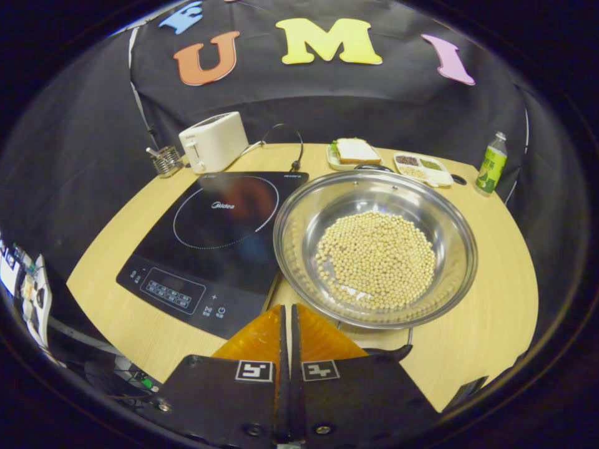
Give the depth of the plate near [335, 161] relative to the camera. approx. 509 mm
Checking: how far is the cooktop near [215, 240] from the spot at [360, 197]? approx. 249 mm
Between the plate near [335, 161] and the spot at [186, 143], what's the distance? approx. 413 mm
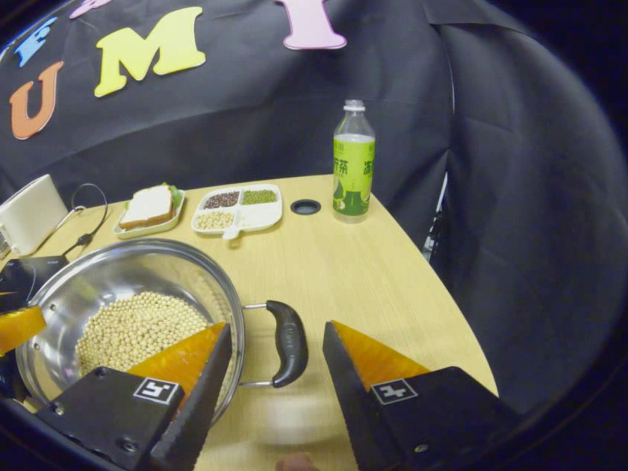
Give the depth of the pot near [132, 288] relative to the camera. approx. 227 mm
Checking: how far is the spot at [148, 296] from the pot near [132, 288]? approx. 28 mm
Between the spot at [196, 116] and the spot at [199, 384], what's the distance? approx. 672 mm
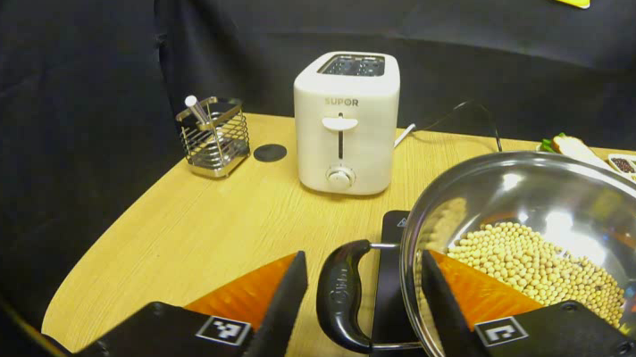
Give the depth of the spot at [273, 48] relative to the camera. approx. 509 mm
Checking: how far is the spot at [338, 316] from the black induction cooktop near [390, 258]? approx. 112 mm
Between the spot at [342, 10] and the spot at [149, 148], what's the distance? approx. 568 mm
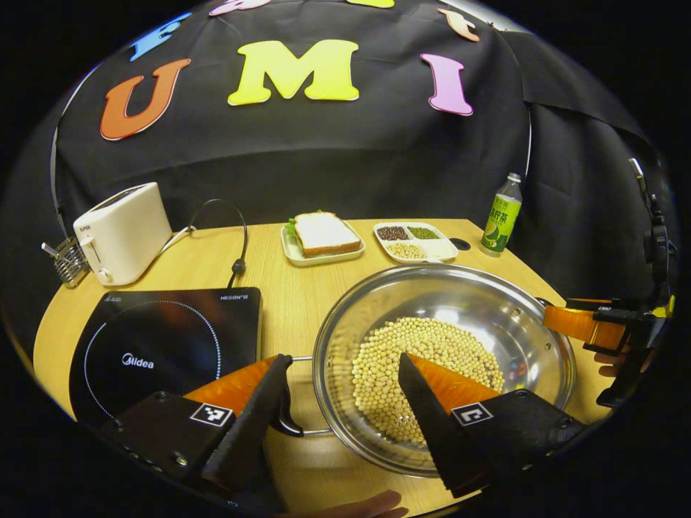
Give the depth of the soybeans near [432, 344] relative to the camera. approx. 217 mm
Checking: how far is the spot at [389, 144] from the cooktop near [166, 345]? approx. 624 mm
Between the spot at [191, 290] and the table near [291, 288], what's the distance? approx. 141 mm
